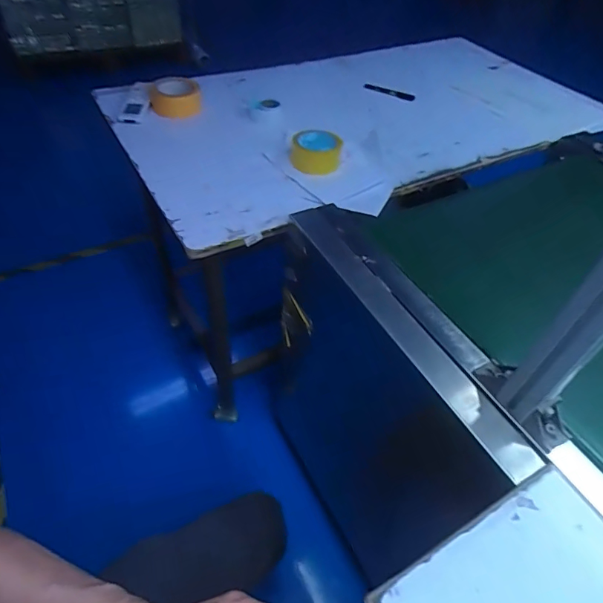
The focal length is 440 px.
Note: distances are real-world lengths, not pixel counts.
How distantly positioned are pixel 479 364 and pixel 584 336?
17.2 centimetres

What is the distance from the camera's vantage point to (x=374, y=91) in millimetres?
1131

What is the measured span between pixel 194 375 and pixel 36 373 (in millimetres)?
713

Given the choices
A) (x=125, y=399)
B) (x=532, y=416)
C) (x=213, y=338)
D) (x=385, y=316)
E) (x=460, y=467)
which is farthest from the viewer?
(x=125, y=399)

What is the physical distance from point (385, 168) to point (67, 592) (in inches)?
31.68

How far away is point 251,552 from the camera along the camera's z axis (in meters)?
0.746

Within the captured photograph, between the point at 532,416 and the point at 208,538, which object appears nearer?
the point at 532,416

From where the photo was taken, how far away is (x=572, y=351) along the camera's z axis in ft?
1.334

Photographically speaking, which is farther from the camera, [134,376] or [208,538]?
[134,376]

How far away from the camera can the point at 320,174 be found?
2.913 ft

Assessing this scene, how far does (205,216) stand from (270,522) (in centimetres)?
54.3

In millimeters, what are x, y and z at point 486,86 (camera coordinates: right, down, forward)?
(530, -617, 1254)

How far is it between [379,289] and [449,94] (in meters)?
0.823

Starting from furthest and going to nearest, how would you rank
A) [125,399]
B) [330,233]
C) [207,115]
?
1. [125,399]
2. [207,115]
3. [330,233]

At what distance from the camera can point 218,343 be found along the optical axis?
1588 millimetres

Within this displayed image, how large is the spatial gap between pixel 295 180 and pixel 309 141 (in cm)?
9.3

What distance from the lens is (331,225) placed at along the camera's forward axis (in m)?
0.739

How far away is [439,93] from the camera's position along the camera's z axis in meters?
1.170

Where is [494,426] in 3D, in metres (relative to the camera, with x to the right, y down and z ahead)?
(0.232, 0.150, 0.525)

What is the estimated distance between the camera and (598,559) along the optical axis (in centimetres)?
41.7

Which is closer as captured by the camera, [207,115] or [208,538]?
[208,538]

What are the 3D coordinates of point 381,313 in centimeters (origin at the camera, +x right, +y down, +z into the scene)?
(11.4, 1.6, 62.1)

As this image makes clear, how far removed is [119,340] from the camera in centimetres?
181.9
